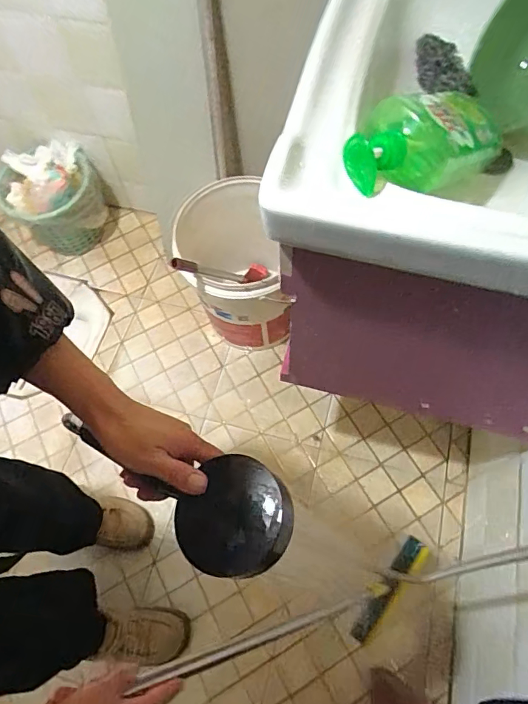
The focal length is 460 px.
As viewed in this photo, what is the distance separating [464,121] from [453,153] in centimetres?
6.3

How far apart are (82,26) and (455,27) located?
0.757 meters

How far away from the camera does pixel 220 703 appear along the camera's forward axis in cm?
91.0

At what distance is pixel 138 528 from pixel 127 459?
0.748 metres

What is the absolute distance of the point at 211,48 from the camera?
3.069 feet

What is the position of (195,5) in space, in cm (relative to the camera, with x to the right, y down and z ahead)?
(-13.7, -69.8, 92.0)

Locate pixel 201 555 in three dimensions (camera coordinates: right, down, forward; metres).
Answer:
(-0.046, 0.152, 0.340)

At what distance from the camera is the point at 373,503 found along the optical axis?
3.517 ft

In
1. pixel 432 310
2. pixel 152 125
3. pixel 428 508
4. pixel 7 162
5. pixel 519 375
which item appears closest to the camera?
pixel 432 310

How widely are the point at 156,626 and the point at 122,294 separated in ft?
2.852

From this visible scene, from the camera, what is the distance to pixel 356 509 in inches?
42.29

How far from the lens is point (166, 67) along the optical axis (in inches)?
41.69

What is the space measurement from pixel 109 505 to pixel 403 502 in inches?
26.77

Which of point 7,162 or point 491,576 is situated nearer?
point 491,576

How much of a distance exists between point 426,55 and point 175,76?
2.044 feet

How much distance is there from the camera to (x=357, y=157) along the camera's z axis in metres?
0.440

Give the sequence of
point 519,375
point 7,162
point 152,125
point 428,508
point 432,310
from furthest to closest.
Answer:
point 7,162, point 152,125, point 428,508, point 519,375, point 432,310

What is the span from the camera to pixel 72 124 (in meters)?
1.251

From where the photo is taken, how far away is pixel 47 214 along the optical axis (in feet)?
4.138

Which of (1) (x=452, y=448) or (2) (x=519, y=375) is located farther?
(1) (x=452, y=448)

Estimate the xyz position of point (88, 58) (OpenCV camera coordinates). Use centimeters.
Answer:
(-40.1, -67.3, 104.7)

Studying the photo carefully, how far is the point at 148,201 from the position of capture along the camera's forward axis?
1389 mm

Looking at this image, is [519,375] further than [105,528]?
No
